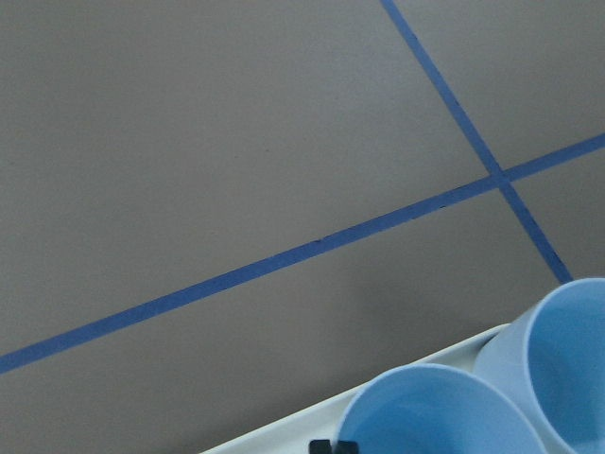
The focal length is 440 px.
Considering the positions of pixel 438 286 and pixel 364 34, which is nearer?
pixel 438 286

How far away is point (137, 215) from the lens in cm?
28.6

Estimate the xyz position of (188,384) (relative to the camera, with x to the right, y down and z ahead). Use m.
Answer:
(-0.064, 0.087, 0.246)

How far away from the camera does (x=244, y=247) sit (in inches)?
10.97

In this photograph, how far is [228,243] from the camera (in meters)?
0.28

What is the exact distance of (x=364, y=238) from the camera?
0.28 metres

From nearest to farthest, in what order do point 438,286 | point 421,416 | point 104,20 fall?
1. point 421,416
2. point 438,286
3. point 104,20

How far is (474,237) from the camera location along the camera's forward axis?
28.5cm

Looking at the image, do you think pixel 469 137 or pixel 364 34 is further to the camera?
pixel 364 34

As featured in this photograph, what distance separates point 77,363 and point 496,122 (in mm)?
319

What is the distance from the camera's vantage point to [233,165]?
302mm

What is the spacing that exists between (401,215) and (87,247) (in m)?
0.20

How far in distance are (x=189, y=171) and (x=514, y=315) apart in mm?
227

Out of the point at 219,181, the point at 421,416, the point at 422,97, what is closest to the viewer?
the point at 421,416

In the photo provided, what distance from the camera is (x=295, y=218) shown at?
0.943ft

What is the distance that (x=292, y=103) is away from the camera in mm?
324

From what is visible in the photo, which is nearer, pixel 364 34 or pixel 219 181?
pixel 219 181

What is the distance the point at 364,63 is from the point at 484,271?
18.0 cm

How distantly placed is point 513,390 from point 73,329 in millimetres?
234

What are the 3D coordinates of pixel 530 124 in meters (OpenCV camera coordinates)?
(0.167, -0.077, 0.321)

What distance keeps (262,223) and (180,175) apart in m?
0.07

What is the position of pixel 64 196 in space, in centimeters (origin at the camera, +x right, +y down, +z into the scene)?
(-15.7, -2.2, 29.0)

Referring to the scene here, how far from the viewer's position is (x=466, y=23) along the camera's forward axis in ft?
1.18
